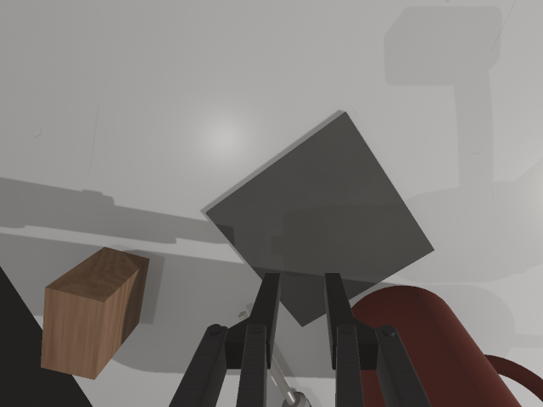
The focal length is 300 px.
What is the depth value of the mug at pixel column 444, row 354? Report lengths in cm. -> The depth of the mug at pixel column 444, row 354 is 13.3 cm.
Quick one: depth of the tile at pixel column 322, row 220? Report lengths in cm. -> The tile at pixel column 322, row 220 is at a depth of 17.8 cm.
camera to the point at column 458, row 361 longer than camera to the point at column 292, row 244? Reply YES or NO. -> NO
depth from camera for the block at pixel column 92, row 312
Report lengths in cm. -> In camera coordinates, the block at pixel column 92, row 312 has a depth of 16.1 cm.
